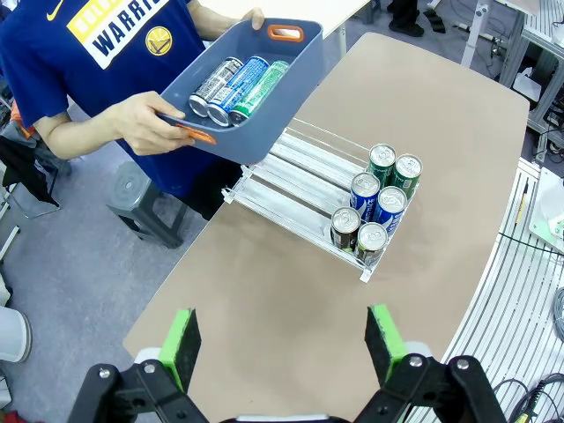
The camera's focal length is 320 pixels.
The camera sees the stool at (140, 198) at a depth of one hundred thirty-nine centimetres.
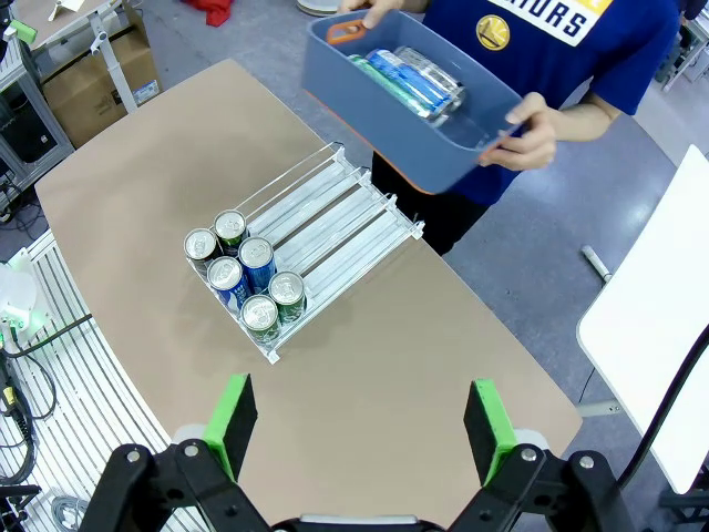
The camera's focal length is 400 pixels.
The camera sees the surface at (94, 93) at a depth of one hundred fifty-one centimetres.
